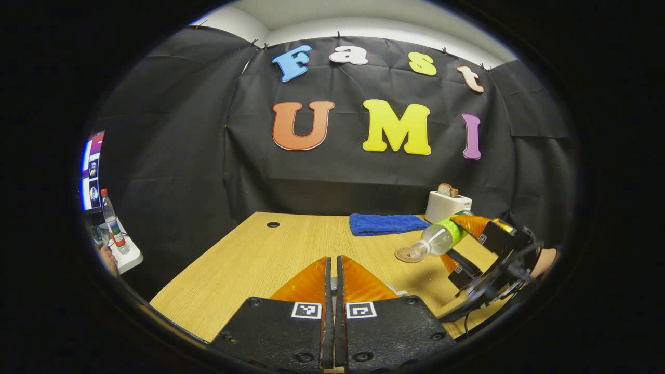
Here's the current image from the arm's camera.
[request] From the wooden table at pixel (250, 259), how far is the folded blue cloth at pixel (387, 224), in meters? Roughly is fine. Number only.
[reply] 0.48
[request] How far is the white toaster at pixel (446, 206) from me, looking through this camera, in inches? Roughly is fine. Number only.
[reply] 21
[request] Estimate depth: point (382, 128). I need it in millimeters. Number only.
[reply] 681
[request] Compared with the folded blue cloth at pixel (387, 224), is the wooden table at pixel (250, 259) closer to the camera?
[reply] Yes
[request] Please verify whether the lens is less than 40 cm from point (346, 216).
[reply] No
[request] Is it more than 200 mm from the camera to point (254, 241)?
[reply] Yes
